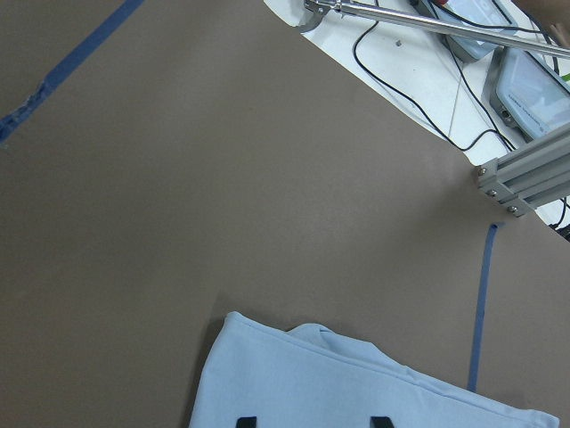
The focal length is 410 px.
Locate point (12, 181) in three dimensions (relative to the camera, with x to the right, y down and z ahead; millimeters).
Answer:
(-161, -21, 243)

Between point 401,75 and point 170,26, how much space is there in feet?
1.372

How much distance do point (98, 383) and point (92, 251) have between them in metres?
0.075

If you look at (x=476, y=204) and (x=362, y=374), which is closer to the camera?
(x=362, y=374)

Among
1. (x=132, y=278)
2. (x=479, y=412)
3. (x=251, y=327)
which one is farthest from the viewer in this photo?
(x=479, y=412)

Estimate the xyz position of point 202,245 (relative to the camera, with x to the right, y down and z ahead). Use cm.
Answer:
(-5.7, 2.0, 28.4)

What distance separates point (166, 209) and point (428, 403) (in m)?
0.249

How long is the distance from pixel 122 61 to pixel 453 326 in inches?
13.67

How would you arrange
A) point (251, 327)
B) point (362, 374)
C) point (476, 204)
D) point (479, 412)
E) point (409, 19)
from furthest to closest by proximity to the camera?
point (409, 19), point (476, 204), point (479, 412), point (362, 374), point (251, 327)

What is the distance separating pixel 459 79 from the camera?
71.9 centimetres

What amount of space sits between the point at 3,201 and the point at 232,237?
0.140 m

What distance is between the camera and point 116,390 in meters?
0.230

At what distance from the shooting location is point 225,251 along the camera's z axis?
0.953ft

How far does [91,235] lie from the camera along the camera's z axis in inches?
9.95

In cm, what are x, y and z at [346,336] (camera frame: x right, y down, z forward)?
(4.5, 9.0, 31.1)

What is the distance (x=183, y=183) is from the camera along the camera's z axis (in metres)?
0.293

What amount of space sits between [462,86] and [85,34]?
24.48 inches

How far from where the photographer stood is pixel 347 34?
0.616 metres

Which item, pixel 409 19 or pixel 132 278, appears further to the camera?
pixel 409 19

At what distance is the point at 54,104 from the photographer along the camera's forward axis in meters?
0.270

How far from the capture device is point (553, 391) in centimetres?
39.8

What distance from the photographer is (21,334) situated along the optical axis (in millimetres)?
219

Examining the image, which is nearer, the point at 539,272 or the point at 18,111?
the point at 18,111
